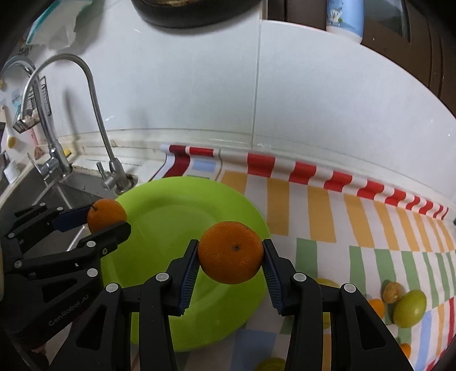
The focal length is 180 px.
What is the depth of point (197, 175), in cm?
28.7
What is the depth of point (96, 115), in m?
0.18
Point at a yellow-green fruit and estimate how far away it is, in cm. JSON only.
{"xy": [327, 322], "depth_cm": 12.0}
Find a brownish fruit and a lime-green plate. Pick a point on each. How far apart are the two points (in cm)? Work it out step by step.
Brownish fruit: at (230, 249), depth ≈ 9.3 cm
Lime-green plate: at (168, 211), depth ≈ 21.9 cm
Difference across the image ≈ 8.1 cm
Depth difference = 21.9 − 9.3 = 12.6 cm
Distance = √(difference across the image² + depth difference²) = √(8.1² + 12.6²) = 15.0 cm
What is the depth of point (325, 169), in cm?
24.4
